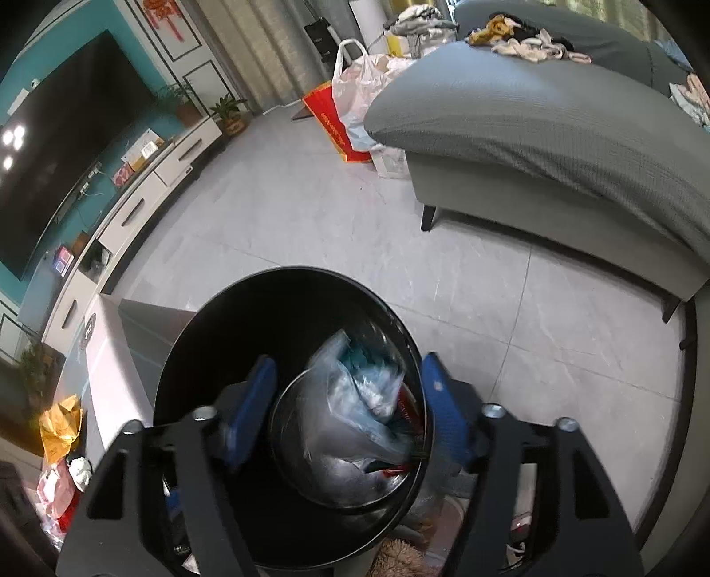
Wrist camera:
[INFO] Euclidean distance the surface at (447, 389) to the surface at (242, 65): 2724 mm.
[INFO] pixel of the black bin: (213, 320)
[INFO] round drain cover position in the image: Round drain cover not found.
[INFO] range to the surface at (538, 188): 400 mm.
